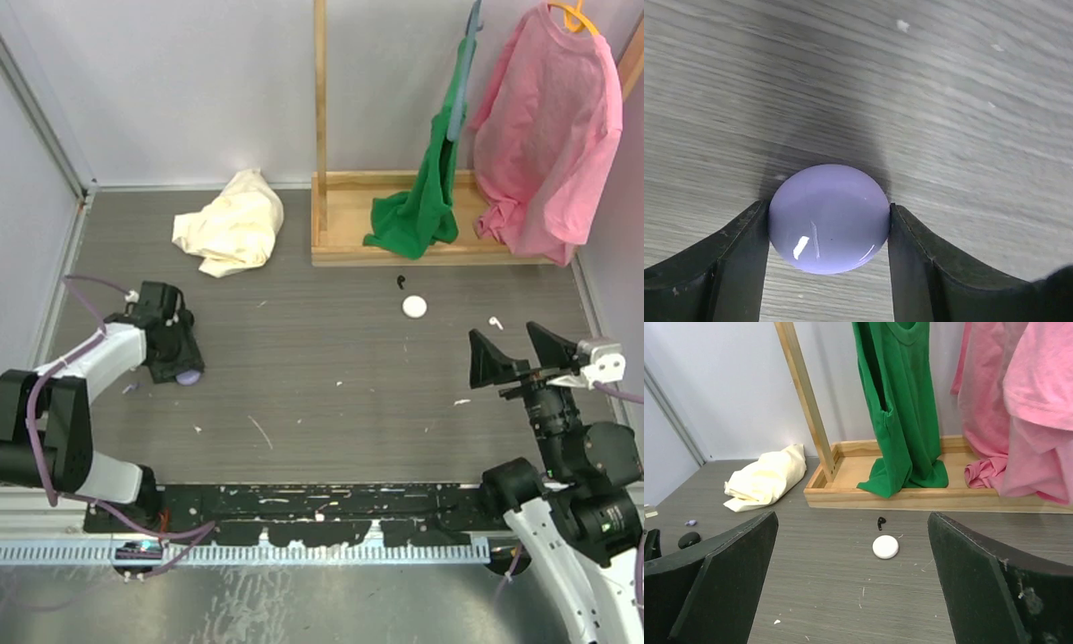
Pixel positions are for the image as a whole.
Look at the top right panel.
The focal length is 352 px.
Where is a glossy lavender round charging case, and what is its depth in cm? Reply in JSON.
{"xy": [829, 217], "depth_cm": 12.7}
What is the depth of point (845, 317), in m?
0.196
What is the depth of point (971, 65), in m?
0.127
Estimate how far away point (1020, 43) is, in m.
0.125
